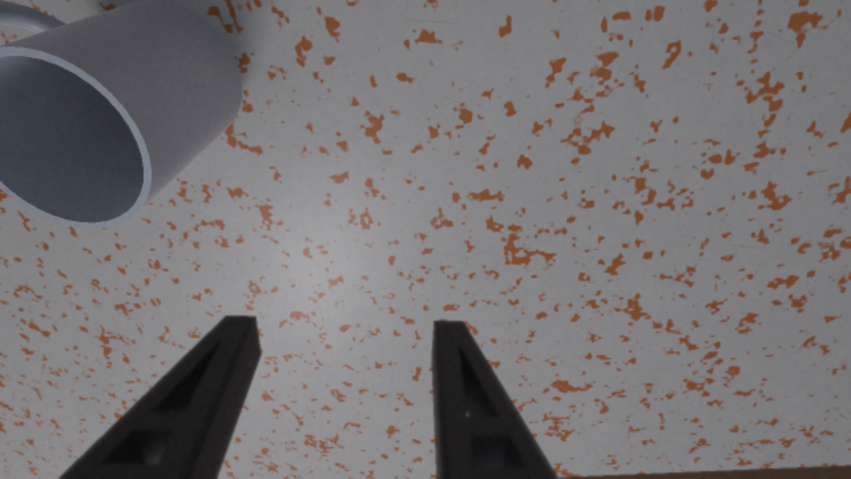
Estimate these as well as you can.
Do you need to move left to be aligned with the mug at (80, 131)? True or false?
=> True
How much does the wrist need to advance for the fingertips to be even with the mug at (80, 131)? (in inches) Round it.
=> That'd be 7in.
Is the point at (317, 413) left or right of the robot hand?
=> I'm going with left.
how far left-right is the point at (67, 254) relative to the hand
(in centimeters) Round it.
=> 22cm to the left, approximately.
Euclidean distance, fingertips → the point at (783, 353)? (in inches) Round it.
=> I'd put it at 14in.
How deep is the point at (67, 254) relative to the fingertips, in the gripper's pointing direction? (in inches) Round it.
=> I'd say 9in.
